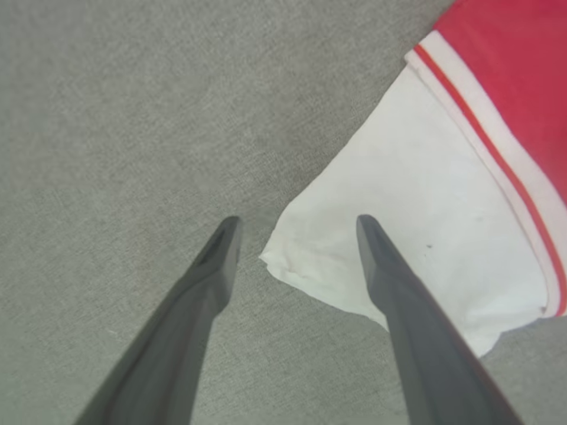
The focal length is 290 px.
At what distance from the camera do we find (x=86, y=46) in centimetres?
17.5

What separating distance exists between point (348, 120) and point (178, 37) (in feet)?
0.345

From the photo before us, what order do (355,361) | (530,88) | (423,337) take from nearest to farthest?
(423,337) → (530,88) → (355,361)

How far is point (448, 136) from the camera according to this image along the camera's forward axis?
0.450ft

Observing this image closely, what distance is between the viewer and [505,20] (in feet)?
0.406

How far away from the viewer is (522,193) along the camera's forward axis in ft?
0.427

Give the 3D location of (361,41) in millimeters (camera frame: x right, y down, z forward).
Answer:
(39, -88, 141)

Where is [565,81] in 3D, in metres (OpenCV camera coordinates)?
(0.134, -0.063, 0.119)

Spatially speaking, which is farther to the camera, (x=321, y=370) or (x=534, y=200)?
(x=321, y=370)

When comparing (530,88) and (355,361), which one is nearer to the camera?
(530,88)

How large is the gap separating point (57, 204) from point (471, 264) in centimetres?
24.2

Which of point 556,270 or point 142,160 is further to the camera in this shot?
point 142,160

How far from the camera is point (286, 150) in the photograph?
15.4 centimetres

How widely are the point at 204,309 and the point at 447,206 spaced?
0.126m

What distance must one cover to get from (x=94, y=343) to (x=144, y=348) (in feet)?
0.551

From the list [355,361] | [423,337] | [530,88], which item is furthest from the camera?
[355,361]

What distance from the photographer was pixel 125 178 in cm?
17.5

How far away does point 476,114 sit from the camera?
130mm

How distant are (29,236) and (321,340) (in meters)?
0.195

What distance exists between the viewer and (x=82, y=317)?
19.3 centimetres

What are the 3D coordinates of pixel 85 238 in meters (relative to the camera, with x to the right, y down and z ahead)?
(-0.120, 0.016, 0.185)

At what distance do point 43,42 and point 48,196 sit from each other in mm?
96

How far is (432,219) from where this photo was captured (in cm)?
14.4
